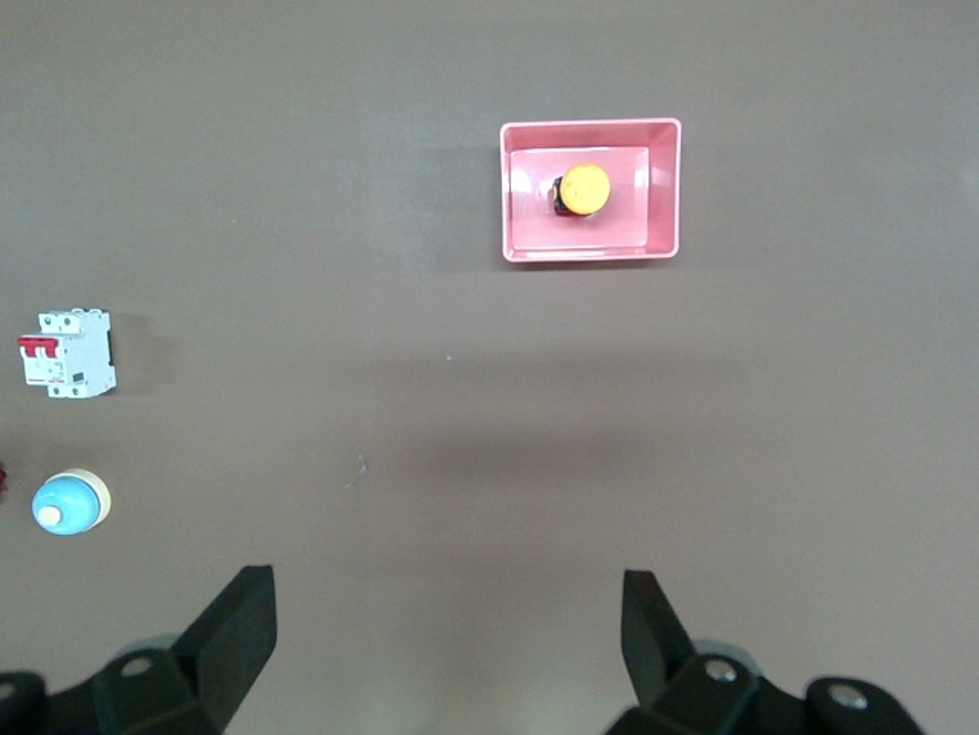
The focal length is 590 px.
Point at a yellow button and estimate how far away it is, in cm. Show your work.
Position in the image: (580, 187)
Edges: (584, 164), (584, 215)
Size in the image = 215 - 164 = 51 px
Physical size ≈ 3.9 cm
Distance = focal length · physical size / size in the image = 590 · 3.9 / 51 = 45.1 cm
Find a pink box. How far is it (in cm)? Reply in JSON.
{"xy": [517, 216], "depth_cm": 54.8}
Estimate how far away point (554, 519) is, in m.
0.60
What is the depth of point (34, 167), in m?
0.55
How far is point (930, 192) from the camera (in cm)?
54.2
